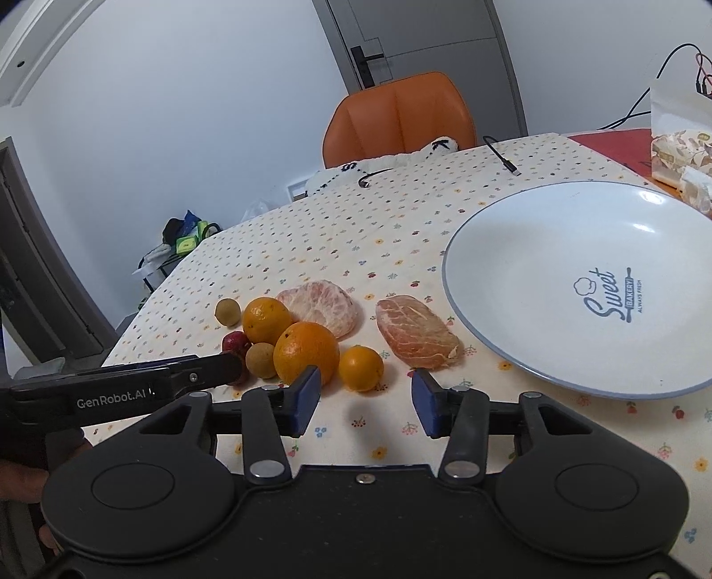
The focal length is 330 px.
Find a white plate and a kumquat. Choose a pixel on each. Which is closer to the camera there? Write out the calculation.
White plate: at (525, 250), depth ≈ 22.4 cm
Kumquat: at (361, 368), depth ≈ 18.1 cm
Comparison: 18.1 < 22.4
Answer: kumquat
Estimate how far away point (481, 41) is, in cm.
128.6
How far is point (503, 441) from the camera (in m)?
0.127
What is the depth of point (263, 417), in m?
0.078
